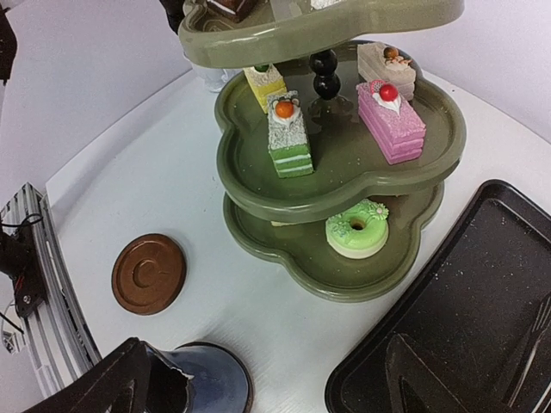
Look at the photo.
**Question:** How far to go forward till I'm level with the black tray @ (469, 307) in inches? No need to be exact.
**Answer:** 5 inches.

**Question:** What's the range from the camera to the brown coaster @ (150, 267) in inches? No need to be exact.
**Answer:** 14 inches.

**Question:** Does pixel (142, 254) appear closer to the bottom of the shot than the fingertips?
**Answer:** No.

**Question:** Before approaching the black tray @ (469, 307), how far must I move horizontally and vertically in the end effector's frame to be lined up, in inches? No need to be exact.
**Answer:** Right 9 inches and down 5 inches.

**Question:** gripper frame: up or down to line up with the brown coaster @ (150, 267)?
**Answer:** Down.

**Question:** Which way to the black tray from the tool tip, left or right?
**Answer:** Right.

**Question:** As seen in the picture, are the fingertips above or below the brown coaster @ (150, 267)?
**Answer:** Below.

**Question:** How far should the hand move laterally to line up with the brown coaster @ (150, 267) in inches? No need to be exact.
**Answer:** Left 6 inches.

